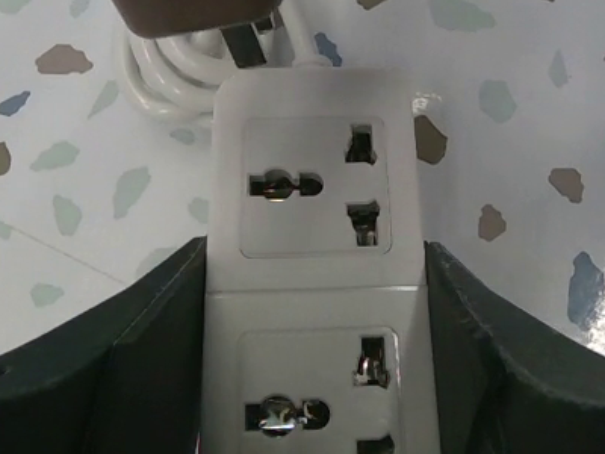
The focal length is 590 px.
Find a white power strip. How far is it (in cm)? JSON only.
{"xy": [321, 404], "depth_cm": 11.7}
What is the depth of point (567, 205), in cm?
16.2
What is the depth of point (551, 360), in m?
0.08
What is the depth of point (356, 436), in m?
0.12
